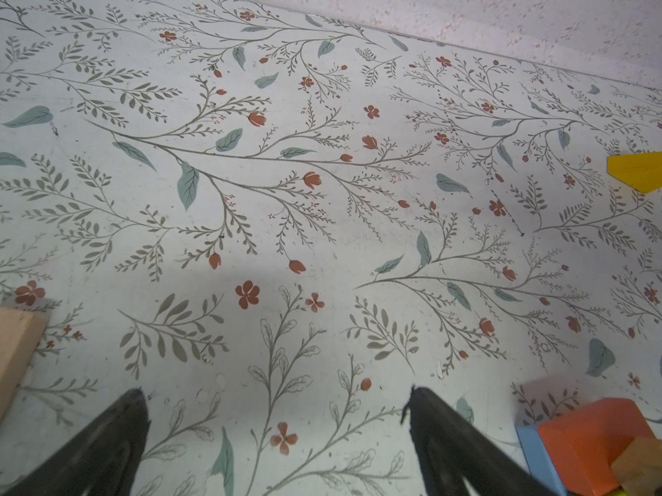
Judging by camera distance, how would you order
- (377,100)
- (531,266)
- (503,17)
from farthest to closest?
(503,17)
(377,100)
(531,266)

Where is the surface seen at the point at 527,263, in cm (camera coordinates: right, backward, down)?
(16.0, -26.7, 1.2)

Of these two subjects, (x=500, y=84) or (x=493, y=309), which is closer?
(x=493, y=309)

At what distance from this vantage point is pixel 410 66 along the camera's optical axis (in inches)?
13.49

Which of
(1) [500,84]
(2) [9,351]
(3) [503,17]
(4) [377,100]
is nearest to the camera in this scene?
(2) [9,351]

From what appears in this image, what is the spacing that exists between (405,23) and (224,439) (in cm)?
48.4

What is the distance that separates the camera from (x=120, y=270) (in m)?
0.156

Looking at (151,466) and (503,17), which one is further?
(503,17)

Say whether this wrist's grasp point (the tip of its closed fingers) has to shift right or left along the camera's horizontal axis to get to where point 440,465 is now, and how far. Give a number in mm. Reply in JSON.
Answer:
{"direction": "right", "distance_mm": 49}

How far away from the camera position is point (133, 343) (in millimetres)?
144

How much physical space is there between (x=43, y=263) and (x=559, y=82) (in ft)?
1.890

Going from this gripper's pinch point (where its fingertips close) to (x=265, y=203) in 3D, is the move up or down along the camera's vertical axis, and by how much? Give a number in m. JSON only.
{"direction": "up", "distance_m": 0.082}

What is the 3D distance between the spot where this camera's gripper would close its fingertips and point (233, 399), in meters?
0.076

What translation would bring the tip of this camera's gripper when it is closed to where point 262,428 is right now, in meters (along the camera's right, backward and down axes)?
(-0.020, -0.059, 0.044)

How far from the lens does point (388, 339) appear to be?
19.7 cm

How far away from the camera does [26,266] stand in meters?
0.138

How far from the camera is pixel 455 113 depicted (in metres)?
0.328

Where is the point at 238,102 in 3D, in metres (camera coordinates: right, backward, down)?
(-0.085, -0.241, -0.124)

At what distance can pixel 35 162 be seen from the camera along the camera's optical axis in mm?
163

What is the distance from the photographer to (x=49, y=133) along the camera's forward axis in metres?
0.173

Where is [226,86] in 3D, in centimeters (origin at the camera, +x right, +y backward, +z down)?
(-9.8, -24.5, -14.1)

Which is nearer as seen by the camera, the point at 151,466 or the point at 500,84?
the point at 151,466

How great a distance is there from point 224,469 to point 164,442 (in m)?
0.034

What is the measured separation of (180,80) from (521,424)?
357mm

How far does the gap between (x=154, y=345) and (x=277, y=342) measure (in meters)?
0.073

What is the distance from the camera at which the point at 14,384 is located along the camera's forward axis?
116mm

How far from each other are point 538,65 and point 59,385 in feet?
1.926
